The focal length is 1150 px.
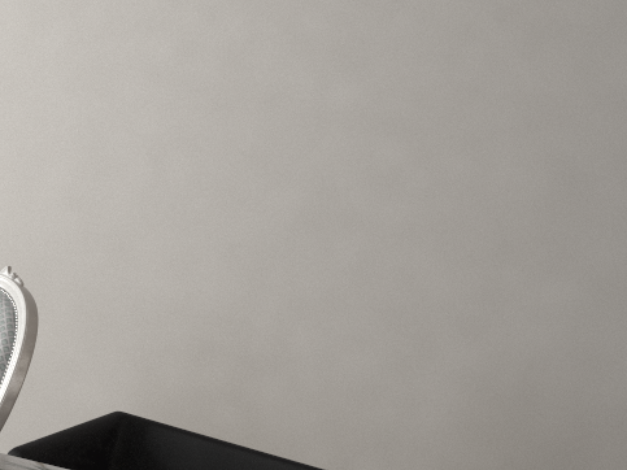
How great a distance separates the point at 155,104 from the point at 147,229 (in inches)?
17.0

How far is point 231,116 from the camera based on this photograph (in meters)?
3.95

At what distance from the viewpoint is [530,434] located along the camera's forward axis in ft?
13.0

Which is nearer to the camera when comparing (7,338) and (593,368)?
(7,338)

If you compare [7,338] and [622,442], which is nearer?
[7,338]

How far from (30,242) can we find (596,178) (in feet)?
6.33

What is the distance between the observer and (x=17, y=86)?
394cm

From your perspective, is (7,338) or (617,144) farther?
(617,144)

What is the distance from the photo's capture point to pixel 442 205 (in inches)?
156

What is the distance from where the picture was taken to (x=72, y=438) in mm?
2032

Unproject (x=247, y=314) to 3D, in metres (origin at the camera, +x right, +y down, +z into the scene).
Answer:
(-0.23, 0.27, 3.94)

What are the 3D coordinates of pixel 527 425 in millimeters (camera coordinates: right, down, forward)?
(706, 633, 3947)

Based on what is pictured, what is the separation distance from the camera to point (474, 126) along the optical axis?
3955 mm

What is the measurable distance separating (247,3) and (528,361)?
154cm

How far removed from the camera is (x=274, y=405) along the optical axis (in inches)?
155

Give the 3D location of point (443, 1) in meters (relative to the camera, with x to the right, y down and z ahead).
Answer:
(0.43, -0.79, 3.96)

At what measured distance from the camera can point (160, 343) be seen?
3939 millimetres

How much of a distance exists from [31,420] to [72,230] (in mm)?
675

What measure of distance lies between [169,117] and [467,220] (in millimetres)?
1072

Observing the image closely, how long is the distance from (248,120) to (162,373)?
920 millimetres

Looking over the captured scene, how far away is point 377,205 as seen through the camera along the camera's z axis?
395cm
